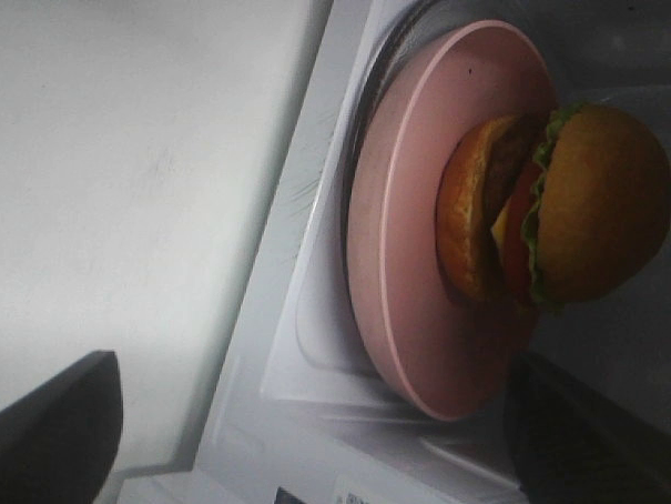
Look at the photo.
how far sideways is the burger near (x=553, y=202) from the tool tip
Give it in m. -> 0.114 right
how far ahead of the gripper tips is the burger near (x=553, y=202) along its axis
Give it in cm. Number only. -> 14.6
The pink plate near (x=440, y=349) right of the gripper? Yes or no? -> yes
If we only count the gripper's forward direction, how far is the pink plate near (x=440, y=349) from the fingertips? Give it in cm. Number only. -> 17.3
